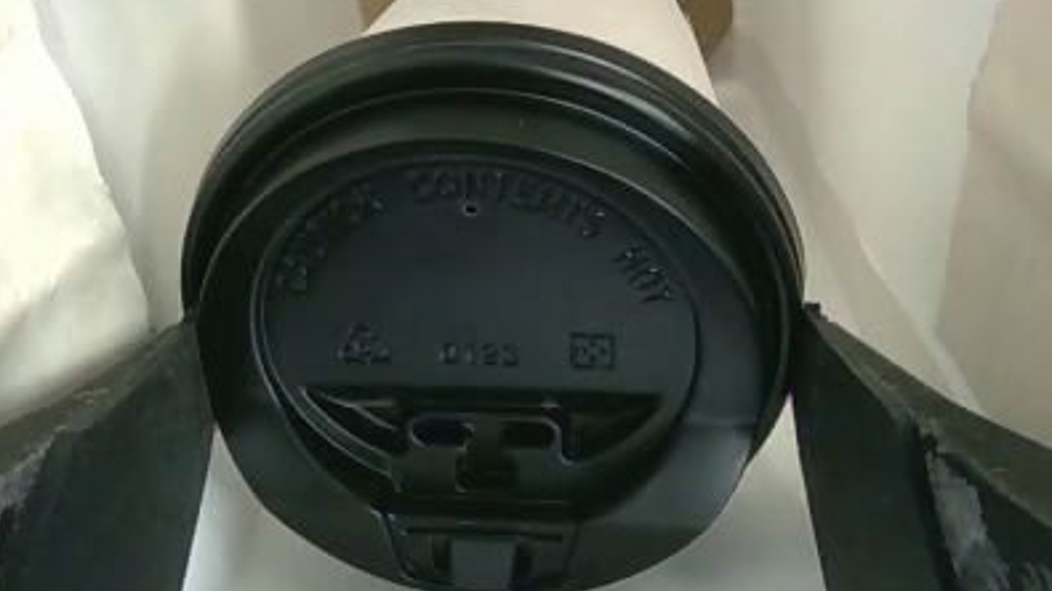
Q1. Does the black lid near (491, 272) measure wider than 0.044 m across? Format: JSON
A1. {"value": true}

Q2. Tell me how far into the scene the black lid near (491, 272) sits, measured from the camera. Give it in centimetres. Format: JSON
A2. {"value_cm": 13.3}

